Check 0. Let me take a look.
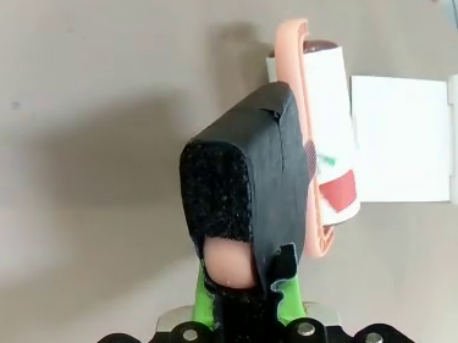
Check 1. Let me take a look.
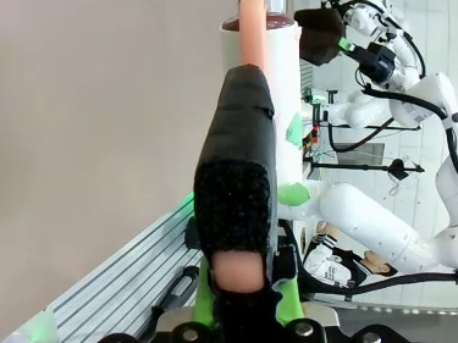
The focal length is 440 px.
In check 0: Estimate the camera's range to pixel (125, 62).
Around 19.5cm

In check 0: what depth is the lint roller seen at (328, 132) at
Around 23.3cm

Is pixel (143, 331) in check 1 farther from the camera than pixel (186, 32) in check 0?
Yes

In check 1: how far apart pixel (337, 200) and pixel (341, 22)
Around 44.0cm

